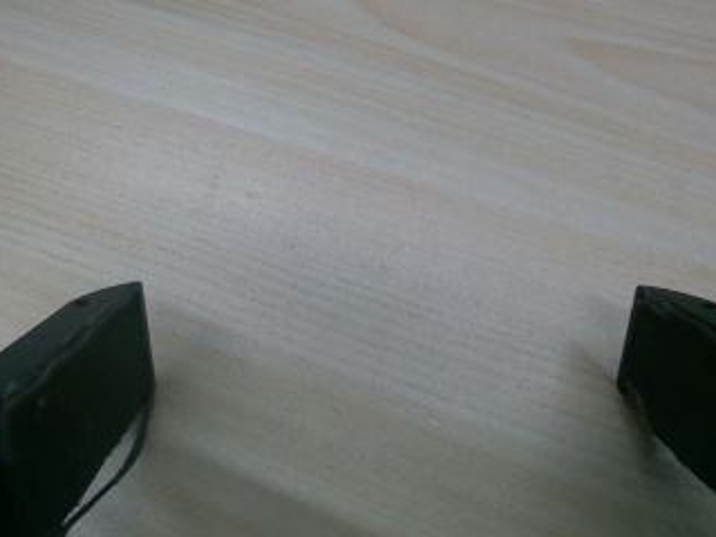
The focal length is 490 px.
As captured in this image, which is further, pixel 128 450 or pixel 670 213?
pixel 670 213

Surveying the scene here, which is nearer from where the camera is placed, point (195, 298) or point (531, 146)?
point (195, 298)

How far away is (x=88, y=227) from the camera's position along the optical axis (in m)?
0.115

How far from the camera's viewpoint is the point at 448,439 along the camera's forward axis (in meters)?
0.097

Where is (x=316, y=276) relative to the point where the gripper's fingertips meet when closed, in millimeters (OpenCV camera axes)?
(-14, -5, -1)

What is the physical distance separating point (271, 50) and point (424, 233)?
0.246ft

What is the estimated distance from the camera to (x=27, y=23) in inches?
5.76

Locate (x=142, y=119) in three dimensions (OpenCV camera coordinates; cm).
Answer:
(-5.9, -4.1, 13.0)

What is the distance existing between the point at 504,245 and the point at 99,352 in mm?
88

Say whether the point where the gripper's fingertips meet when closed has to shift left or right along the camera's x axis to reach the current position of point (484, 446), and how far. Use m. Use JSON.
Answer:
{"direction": "right", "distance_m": 0.020}

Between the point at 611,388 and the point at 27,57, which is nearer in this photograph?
the point at 611,388

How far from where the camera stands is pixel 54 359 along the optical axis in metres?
0.059

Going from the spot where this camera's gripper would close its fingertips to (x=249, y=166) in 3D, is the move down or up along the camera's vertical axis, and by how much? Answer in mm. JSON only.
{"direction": "up", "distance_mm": 33}

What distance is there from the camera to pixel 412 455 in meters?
0.095

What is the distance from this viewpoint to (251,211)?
119 millimetres

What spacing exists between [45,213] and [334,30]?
0.097m

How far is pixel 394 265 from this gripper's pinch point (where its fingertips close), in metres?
0.008

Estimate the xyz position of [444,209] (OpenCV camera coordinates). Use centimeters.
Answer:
(2.1, -1.5, 12.0)

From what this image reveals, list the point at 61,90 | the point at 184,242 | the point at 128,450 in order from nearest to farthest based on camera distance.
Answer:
the point at 128,450 < the point at 184,242 < the point at 61,90

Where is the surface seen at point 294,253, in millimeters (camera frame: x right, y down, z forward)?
(-15, -3, 114)

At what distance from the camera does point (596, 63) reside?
14.5 centimetres

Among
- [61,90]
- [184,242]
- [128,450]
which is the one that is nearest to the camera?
[128,450]

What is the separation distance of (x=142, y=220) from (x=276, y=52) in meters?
0.065

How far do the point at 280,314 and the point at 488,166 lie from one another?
66mm

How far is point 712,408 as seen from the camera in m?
0.070

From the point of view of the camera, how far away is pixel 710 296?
0.113m

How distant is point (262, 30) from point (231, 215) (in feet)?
0.221
